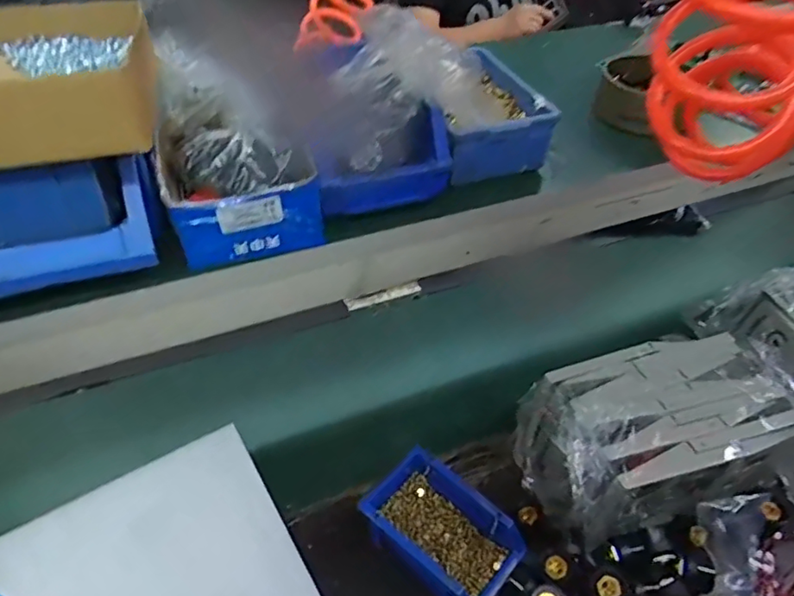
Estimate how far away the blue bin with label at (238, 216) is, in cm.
40.8
